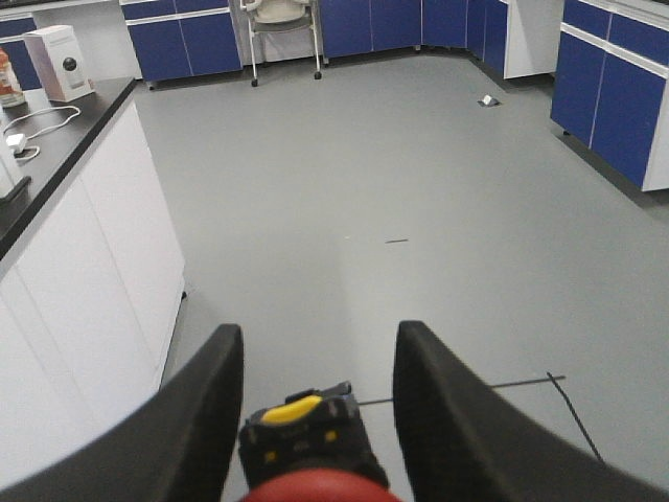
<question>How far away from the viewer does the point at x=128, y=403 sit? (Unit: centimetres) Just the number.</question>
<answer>124.1</answer>
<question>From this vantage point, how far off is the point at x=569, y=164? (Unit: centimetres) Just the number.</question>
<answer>233.8</answer>
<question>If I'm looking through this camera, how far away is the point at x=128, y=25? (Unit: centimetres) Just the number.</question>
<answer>387.0</answer>
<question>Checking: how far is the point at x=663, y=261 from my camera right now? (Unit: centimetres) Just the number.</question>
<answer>170.9</answer>
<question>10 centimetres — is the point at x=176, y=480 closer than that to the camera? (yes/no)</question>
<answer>Yes.</answer>
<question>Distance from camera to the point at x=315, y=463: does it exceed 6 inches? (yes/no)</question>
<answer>No.</answer>
